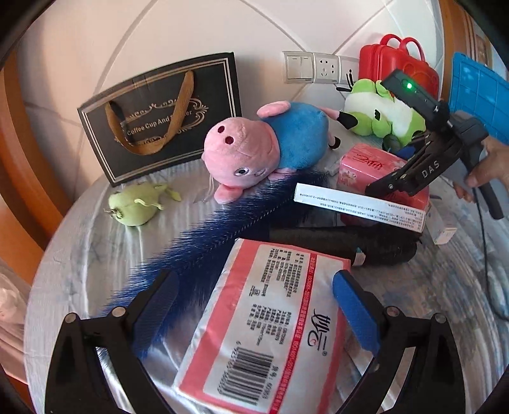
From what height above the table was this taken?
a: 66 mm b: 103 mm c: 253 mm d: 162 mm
d
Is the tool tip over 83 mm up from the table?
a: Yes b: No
b
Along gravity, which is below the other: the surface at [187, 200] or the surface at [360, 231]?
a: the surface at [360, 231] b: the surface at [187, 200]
b
